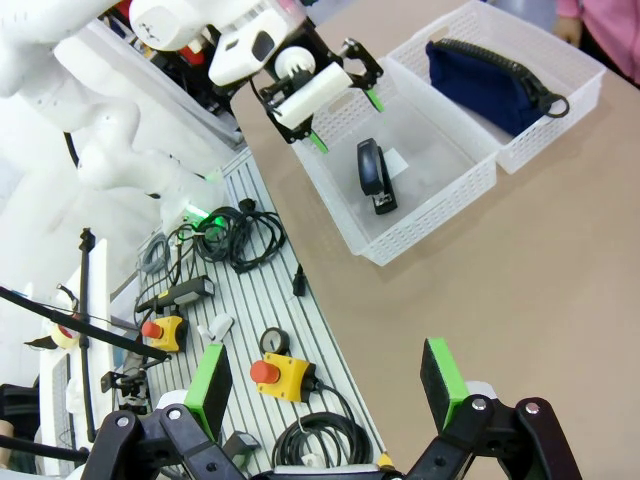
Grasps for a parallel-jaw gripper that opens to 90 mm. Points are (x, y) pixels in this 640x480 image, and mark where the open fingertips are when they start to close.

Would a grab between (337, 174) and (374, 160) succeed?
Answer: No

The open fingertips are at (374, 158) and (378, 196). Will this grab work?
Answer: No

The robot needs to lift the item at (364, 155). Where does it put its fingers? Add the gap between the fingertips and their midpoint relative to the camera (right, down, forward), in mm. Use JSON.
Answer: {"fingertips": [[354, 179], [398, 163]], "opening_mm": 71, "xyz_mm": [81, -110, 522]}

